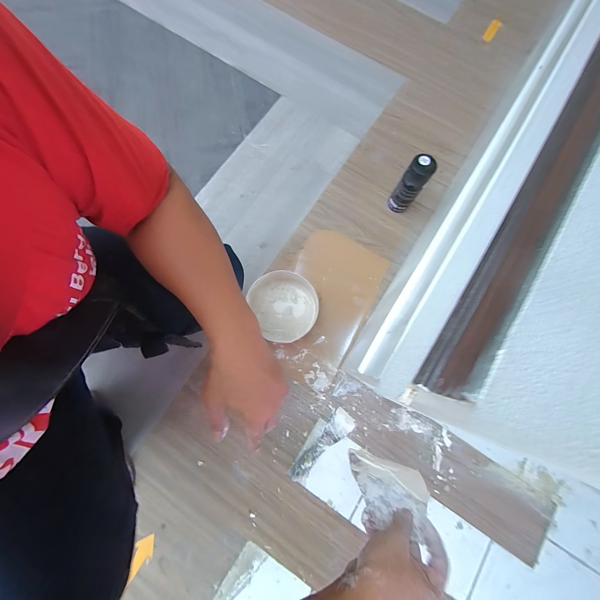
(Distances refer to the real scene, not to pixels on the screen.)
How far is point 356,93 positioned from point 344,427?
1025 mm

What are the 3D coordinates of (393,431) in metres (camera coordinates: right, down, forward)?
(0.230, 0.324, 0.642)

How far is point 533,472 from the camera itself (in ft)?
2.06

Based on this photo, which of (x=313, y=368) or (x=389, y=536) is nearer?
(x=389, y=536)

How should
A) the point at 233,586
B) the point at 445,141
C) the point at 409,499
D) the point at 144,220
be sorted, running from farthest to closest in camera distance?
the point at 445,141
the point at 233,586
the point at 409,499
the point at 144,220

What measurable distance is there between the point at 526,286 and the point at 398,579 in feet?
1.05

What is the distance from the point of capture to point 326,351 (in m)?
0.68

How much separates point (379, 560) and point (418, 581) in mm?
43

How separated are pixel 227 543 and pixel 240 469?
15.4 cm

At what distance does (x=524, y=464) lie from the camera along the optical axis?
0.63 m

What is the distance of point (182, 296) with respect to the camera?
0.30 m

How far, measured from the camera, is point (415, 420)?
0.65 metres

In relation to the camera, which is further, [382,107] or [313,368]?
[382,107]

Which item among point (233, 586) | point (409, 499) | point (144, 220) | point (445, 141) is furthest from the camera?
point (445, 141)

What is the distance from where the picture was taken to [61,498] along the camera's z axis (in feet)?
1.04

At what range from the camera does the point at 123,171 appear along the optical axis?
243 mm

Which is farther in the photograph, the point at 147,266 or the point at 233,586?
the point at 233,586

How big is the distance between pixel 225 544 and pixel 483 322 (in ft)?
2.33

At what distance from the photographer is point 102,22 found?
879 mm

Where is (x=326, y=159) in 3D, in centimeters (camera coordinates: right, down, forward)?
(8.1, -42.7, 79.4)

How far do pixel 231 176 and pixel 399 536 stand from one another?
0.86 m

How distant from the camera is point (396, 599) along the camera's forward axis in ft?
0.88

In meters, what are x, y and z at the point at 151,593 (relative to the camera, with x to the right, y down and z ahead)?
(-0.315, 0.624, 0.553)
